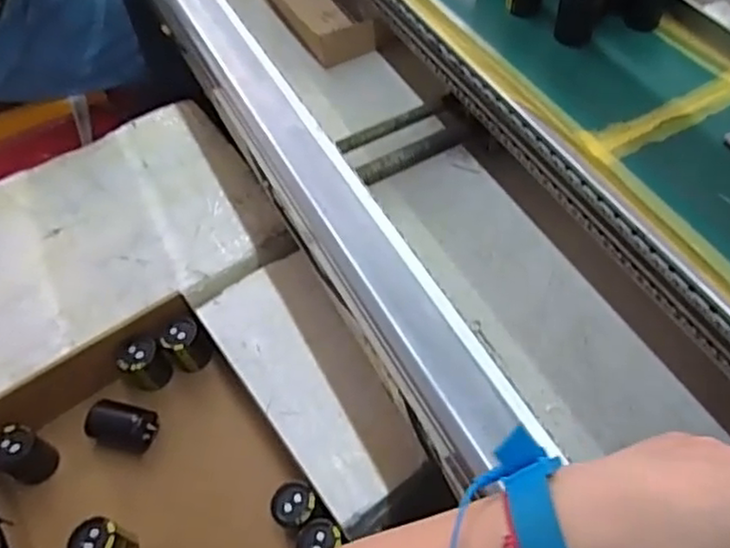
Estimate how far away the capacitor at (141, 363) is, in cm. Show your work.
Opposite edges: (129, 339), (158, 390)
Real size ~ 5.5 cm
Apparent size = sqrt((158 - 129)**2 + (390 - 339)**2) = 59 px
Focal length ~ 640 px
Depth = focal length * real size / apparent size = 640 * 5.5 / 59 = 59.7 cm
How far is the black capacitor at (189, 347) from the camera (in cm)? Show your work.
Opposite edges: (170, 322), (204, 368)
Real size ~ 5.5 cm
Apparent size = sqrt((204 - 170)**2 + (368 - 322)**2) = 57 px
Depth = focal length * real size / apparent size = 640 * 5.5 / 57 = 61.8 cm
